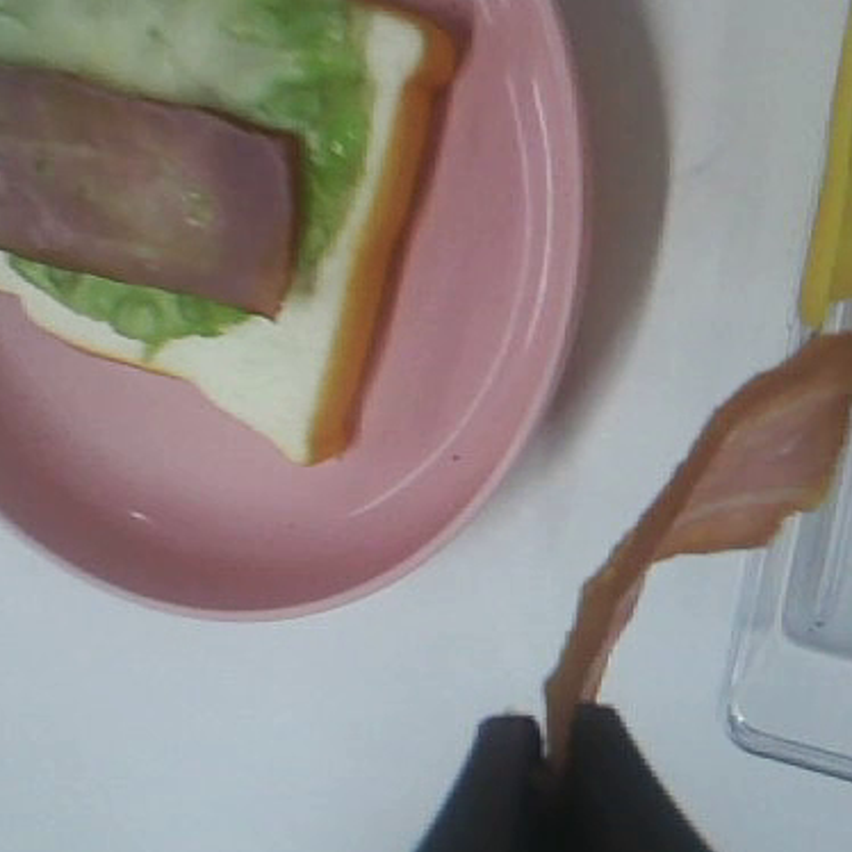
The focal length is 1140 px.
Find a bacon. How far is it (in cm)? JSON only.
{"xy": [69, 174], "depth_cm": 27.1}
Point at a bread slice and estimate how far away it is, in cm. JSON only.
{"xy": [288, 374], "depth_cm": 28.0}
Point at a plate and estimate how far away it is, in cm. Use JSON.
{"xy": [105, 459], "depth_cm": 32.4}
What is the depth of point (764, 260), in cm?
26.2
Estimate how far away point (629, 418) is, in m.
0.281
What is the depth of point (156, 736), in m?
0.354
